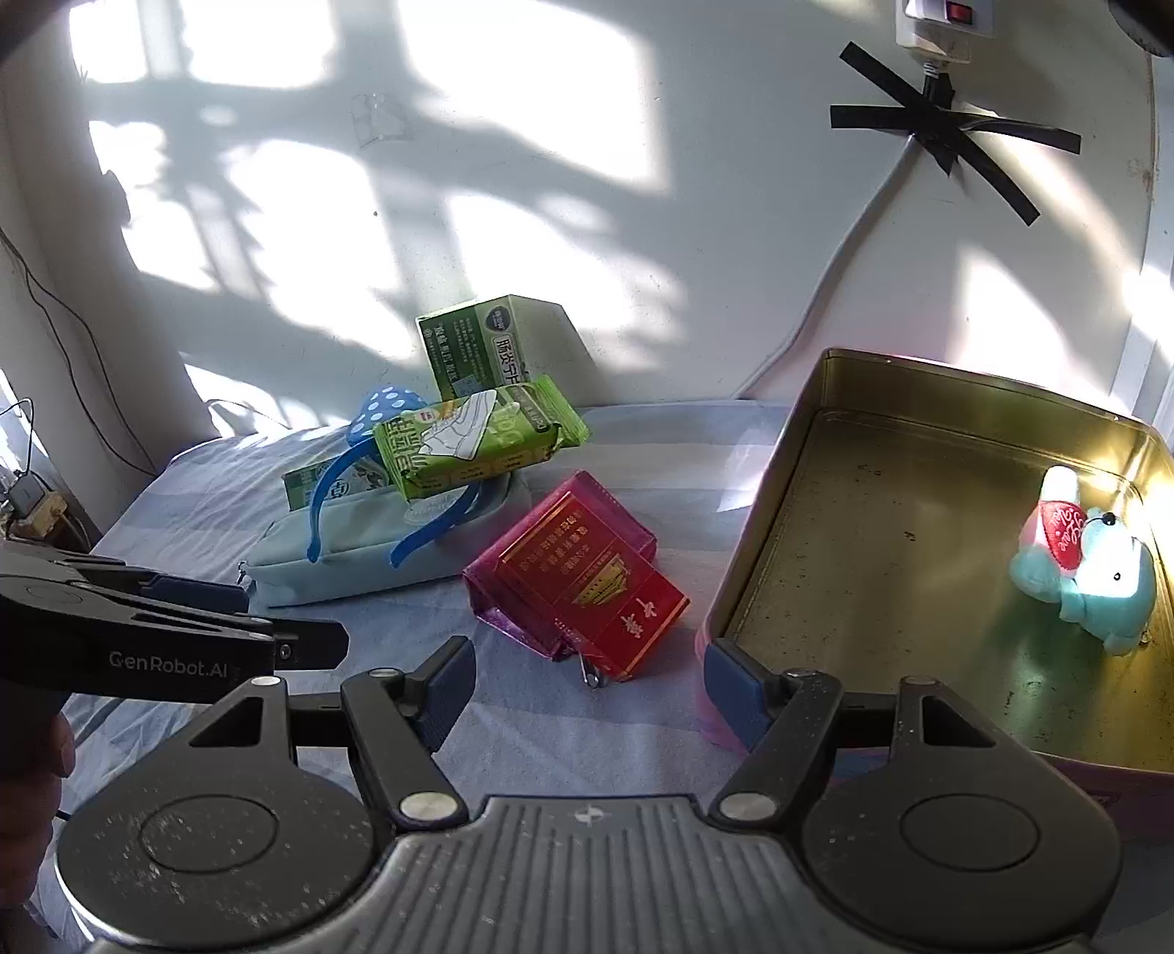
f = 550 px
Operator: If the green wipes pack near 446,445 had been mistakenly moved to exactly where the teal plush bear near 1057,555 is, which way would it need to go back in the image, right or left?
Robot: left
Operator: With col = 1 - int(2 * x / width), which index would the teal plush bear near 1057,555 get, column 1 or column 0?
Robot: column 0
